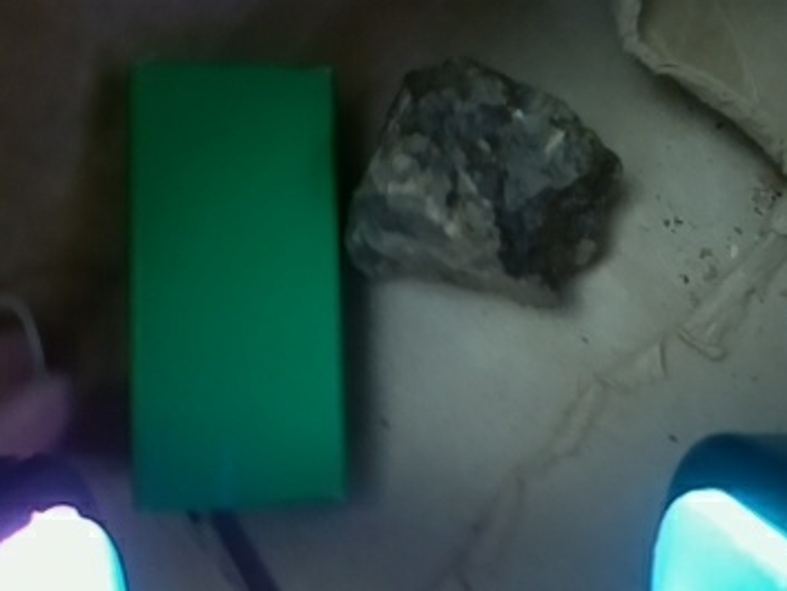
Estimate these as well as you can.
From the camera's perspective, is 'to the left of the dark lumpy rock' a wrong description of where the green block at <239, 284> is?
no
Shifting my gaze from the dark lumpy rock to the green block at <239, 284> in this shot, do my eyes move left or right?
left
